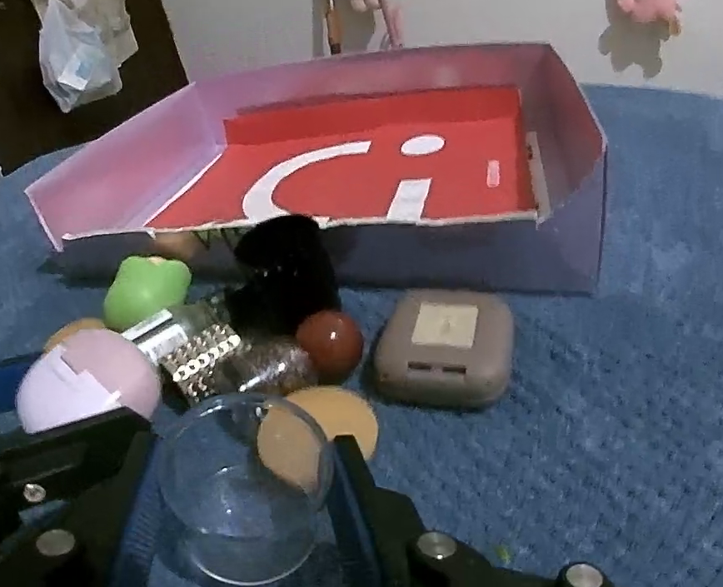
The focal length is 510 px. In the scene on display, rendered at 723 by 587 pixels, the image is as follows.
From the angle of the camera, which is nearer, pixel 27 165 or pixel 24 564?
pixel 24 564

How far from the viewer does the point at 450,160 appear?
0.345 meters

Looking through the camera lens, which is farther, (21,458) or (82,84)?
(82,84)

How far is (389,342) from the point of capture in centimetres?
18.4

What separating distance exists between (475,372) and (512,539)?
0.186 ft

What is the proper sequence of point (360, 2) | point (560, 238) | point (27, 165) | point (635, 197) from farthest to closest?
point (360, 2), point (27, 165), point (635, 197), point (560, 238)

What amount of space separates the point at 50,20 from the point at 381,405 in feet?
4.210

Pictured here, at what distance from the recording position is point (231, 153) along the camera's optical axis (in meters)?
0.434

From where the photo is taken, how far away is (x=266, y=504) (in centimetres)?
11.5

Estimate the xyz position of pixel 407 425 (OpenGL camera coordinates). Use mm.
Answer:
(17, -45, -174)

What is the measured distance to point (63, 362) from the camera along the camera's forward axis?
136mm

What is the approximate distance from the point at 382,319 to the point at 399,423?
5.8 centimetres

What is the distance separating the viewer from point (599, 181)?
0.594 feet

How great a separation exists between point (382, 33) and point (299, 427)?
1.433m

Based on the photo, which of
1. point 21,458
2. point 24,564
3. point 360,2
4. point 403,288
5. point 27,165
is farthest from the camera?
point 360,2

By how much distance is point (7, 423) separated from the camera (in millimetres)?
183

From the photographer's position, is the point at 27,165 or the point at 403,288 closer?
the point at 403,288

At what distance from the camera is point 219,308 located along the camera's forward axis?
21.5 centimetres

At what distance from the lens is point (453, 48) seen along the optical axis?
14.30 inches

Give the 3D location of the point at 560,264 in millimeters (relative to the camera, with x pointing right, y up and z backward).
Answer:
(85, 13, -205)

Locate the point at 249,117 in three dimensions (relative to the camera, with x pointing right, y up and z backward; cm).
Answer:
(-9.4, 15.7, -42.7)

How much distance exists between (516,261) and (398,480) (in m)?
0.105

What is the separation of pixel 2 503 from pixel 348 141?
1.200 feet
